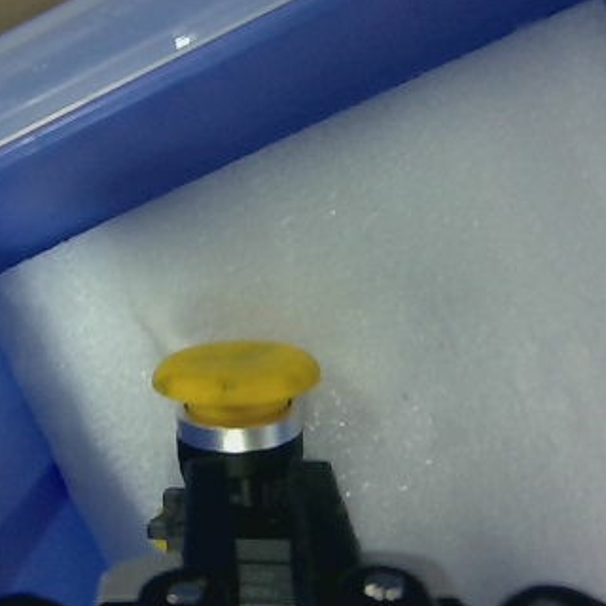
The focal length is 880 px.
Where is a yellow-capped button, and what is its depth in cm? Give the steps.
Position in the image: (241, 381)
Edge pixels: (154, 384), (317, 384)
Span in pixels = 317 - 154 = 163 px
Physical span ≈ 3.7 cm
Distance = focal length × physical span / span in pixels = 880 × 3.7 / 163 = 20.0 cm
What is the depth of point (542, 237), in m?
0.22
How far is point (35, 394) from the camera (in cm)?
23.6
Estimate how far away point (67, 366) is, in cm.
23.5
